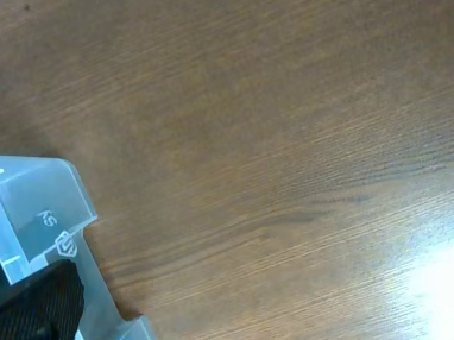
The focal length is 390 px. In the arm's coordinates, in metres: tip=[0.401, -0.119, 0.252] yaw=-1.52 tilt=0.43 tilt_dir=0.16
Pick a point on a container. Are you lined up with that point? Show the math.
Container: at (23, 194)
Spot straight below the gripper: (278, 177)
Error right in the picture ≈ -0.178 m
Error up in the picture ≈ -0.005 m
Picture right, in the arm's axes = (cos(yaw), sin(yaw)) = (cos(-1.52), sin(-1.52)) = (0.051, -0.999)
Picture up, in the arm's axes = (-sin(yaw), cos(yaw)) = (0.999, 0.051)
Move = error right · picture right + error up · picture up = -0.178 · (0.051, -0.999) + (-0.005) · (0.999, 0.051) = (-0.014, 0.178) m
Goal = tip + move = (0.401, -0.119) + (-0.014, 0.178) = (0.387, 0.059) m
Length of the move = √((-0.014)² + 0.178²) = 0.179 m
Lined up (within 0.02 m)? 0.179 ≥ 0.02, so no
